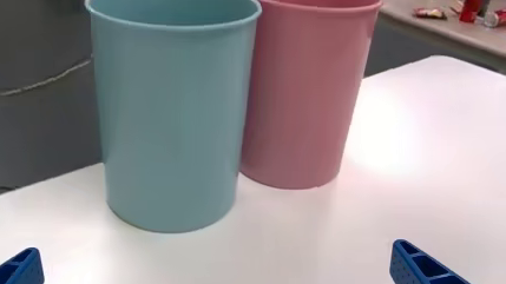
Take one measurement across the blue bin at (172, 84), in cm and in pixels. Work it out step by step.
Physical span ≈ 14.3 cm
Opposite edges: (98, 107), (245, 107)
Span in pixels = 245 - 98 = 147 px
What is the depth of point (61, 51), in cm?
346.8
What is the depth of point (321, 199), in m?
0.55
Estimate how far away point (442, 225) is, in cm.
51.6
